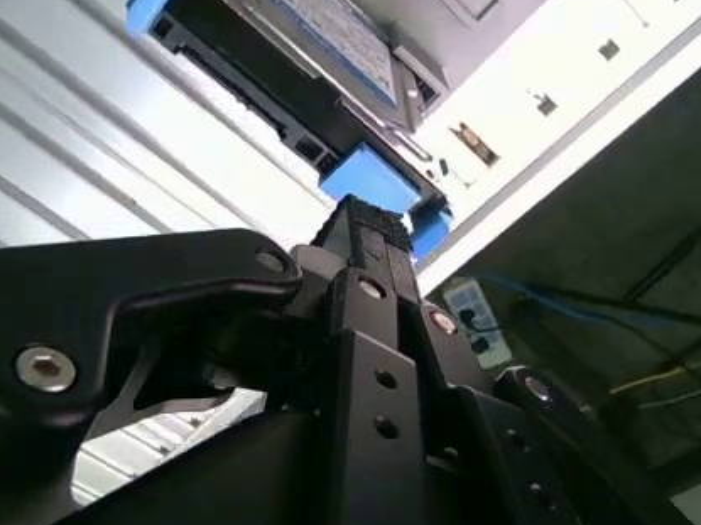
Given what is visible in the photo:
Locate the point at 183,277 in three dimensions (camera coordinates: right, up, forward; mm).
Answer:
(-25, -2, 99)

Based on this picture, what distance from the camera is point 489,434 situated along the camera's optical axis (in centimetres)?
9.5

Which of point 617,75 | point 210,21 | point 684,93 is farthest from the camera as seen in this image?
point 684,93

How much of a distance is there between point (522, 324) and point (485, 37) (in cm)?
117.1

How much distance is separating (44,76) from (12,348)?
0.321 m

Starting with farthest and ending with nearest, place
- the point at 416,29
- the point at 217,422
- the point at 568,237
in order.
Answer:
1. the point at 568,237
2. the point at 217,422
3. the point at 416,29

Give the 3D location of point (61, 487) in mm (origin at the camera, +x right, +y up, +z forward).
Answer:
(-33, -26, 74)

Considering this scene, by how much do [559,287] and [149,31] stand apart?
132.7 centimetres

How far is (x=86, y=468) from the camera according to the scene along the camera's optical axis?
0.505 m

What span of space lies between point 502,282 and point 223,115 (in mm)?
1102

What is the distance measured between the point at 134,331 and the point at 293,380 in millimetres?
31

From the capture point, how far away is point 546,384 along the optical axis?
127mm

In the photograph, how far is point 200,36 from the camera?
187 millimetres

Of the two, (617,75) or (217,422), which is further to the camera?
(217,422)

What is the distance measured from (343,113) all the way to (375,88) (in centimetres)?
3.9

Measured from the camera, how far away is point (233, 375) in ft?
0.364

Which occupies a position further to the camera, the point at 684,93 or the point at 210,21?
the point at 684,93

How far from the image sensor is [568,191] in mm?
1302

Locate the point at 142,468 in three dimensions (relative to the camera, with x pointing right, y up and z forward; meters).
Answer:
(-0.161, -0.160, 0.508)

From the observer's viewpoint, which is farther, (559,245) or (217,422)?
(559,245)

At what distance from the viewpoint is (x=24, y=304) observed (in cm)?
7.9

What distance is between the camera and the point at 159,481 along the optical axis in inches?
2.82

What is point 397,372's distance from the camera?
99mm
